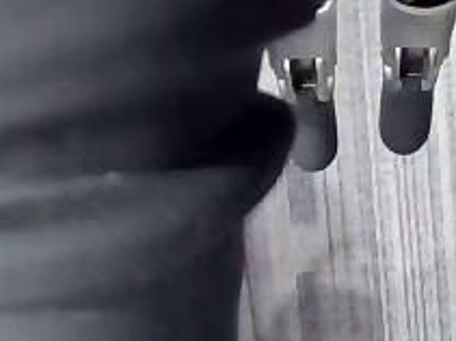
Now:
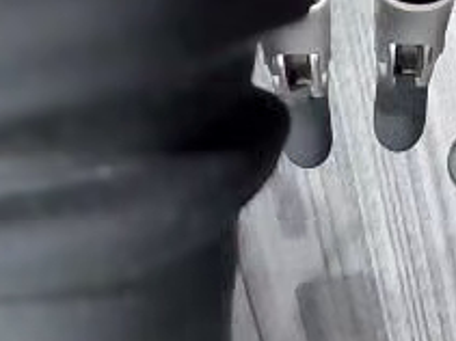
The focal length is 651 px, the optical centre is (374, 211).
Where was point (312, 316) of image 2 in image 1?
[309, 308]
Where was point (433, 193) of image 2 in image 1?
[447, 195]
